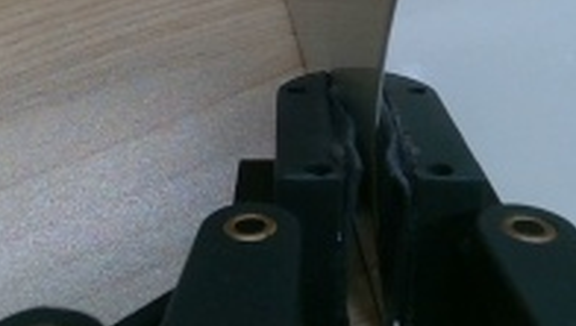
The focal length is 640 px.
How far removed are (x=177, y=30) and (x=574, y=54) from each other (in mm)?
83

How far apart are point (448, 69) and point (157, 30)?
0.06 m

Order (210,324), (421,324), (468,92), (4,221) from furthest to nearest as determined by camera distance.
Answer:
1. (468,92)
2. (4,221)
3. (421,324)
4. (210,324)

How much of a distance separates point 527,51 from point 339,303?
0.259 ft

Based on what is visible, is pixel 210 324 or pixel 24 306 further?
pixel 24 306

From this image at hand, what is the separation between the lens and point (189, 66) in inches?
4.71

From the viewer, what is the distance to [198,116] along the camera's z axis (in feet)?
0.38

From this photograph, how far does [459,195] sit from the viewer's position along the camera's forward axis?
2.97 inches

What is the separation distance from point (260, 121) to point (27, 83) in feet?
0.14

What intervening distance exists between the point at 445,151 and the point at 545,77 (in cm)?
6.1

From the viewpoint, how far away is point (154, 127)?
0.11 meters

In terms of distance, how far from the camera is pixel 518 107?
4.92 inches

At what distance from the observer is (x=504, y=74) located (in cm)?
12.8

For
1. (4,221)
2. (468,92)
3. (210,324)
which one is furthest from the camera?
(468,92)

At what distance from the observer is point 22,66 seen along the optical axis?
0.12 meters

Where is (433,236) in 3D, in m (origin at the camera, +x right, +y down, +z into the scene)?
(0.017, 0.009, 0.077)

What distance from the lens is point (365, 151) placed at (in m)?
0.09

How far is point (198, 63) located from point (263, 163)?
39 millimetres

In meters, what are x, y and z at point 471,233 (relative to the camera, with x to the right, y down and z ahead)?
(0.021, 0.008, 0.073)

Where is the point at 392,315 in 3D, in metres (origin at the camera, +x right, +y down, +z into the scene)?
(0.015, 0.021, 0.093)

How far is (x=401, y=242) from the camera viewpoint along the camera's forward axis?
0.08 metres

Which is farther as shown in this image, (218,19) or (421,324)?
(218,19)
